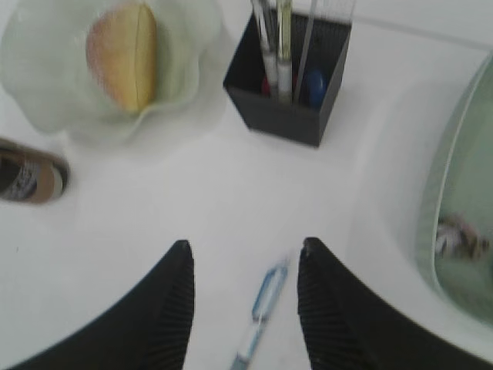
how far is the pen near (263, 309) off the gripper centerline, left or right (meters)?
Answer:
right 0.018
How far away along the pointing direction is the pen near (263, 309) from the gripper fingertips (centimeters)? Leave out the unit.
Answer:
14.7
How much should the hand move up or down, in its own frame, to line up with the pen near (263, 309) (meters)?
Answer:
down 0.171
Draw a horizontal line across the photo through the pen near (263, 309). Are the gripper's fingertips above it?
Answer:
yes
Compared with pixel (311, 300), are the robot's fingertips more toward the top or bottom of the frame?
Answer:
top
